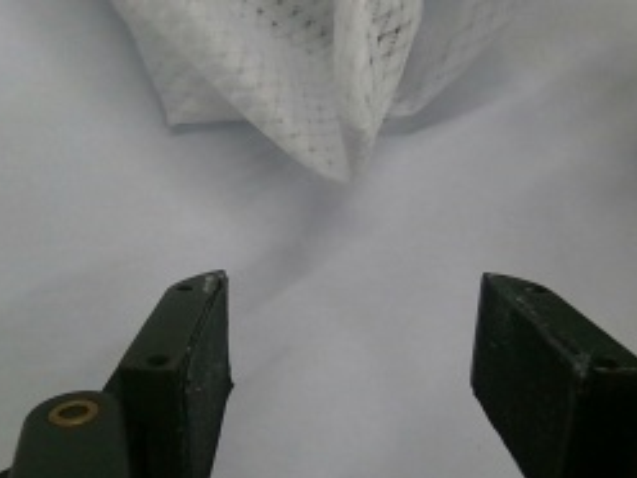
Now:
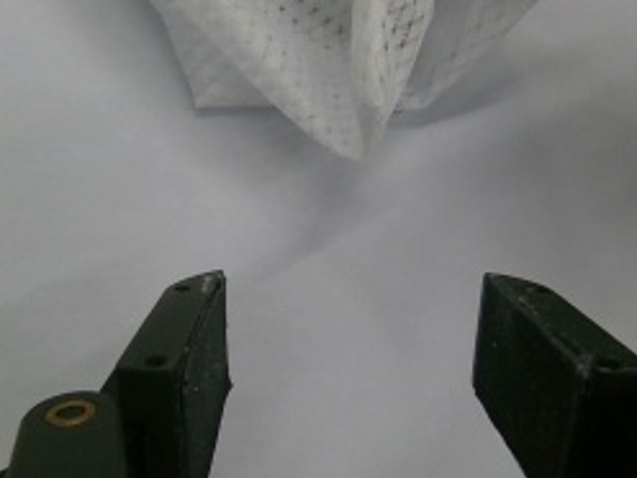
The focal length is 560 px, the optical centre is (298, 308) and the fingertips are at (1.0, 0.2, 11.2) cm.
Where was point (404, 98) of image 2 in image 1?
[393, 105]
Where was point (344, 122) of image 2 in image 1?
[328, 139]
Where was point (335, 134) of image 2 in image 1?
[319, 153]
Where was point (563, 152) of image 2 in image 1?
[562, 153]
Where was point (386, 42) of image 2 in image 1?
[371, 55]
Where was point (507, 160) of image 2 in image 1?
[503, 164]
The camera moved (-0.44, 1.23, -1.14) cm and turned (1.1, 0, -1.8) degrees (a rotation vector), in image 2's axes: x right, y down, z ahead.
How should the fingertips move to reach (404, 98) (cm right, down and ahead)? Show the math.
Match in image 1: (393, 105)
Lens distortion: small
Corrected for the turn = (393, 105) rotated by (-1.1, 0, 1.8) degrees = (398, 120)
Disparity in y = 120 - 98 = 22 px
Pixels from centre = 120 - 308 = -188 px
Depth = (focal length × move down - pixels from centre × move ahead) / disparity = (560 × 1.23 - (-188) × (-1.14)) / 22 = (688.8 - 214.32) / 22 = 474.48 / 22 = 21.6 cm
Right of the camera = (x - centre x) × depth / focal length = (404 - 298) × 21.6 / 560 = 4.1 cm
Down from the camera = (y - centre y) × depth / focal length = (98 - 308) × 21.6 / 560 = -8.1 cm
Offset = (right, down, depth) - fingertips = (4.1, -8.1, 21.6) - (1.0, 0.2, 11.2) = (3.1, -8.3, 10.4) cm
Between the fingers? no
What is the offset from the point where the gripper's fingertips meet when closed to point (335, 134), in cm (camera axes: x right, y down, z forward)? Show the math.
Match in image 1: (319, 153)
Lens distortion: small
Corrected for the turn = (319, 153) rotated by (-1.1, 0, 1.8) degrees = (324, 165)
Disparity in y = 165 - 134 = 31 px
Pixels from centre = 165 - 308 = -143 px
Depth = (focal length × move down - pixels from centre × move ahead) / disparity = (560 × 1.23 - (-143) × (-1.14)) / 31 = (688.8 - 163.02) / 31 = 525.78 / 31 = 17.0 cm
Right of the camera = (x - centre x) × depth / focal length = (335 - 298) × 17.0 / 560 = 1.1 cm
Down from the camera = (y - centre y) × depth / focal length = (134 - 308) × 17.0 / 560 = -5.3 cm
Offset = (right, down, depth) - fingertips = (1.1, -5.3, 17.0) - (1.0, 0.2, 11.2) = (0.1, -5.5, 5.8) cm
Between the fingers? no
